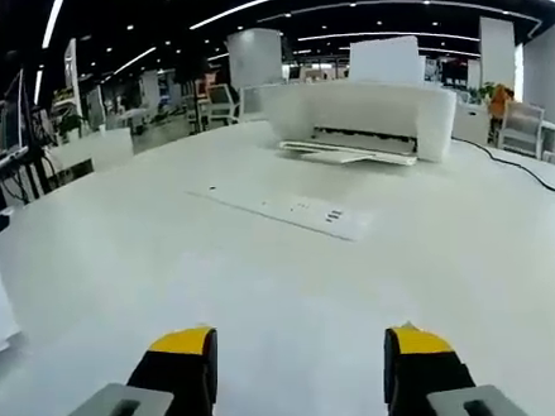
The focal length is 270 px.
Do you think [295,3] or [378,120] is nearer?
[378,120]

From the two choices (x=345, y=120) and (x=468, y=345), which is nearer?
(x=468, y=345)

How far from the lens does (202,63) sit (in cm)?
420.0

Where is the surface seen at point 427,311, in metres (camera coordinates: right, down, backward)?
(0.106, 0.075, -0.157)

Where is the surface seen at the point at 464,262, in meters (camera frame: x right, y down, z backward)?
(0.169, 0.050, -0.196)

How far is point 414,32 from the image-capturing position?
4.32 m

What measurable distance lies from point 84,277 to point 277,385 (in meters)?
0.23

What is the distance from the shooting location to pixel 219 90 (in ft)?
11.41

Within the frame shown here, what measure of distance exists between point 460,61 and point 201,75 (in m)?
5.35

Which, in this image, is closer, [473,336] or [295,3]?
[473,336]

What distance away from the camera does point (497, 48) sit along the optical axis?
9.338 ft

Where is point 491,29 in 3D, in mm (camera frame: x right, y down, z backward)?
(3735, -3278, -2765)

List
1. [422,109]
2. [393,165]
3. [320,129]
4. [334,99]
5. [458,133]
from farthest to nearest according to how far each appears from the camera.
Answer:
[458,133]
[320,129]
[334,99]
[393,165]
[422,109]

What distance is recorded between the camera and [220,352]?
0.15m

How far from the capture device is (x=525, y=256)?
0.591 feet

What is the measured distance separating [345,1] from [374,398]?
18.913ft

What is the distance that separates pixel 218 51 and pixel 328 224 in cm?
628.8

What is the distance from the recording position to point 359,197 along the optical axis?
33.6 centimetres

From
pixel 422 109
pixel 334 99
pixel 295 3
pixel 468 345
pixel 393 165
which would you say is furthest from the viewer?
pixel 295 3

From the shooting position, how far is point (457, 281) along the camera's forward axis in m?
0.18

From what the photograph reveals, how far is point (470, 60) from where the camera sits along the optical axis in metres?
3.93

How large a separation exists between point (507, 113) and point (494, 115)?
17.4 cm

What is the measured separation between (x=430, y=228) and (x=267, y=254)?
0.579 ft
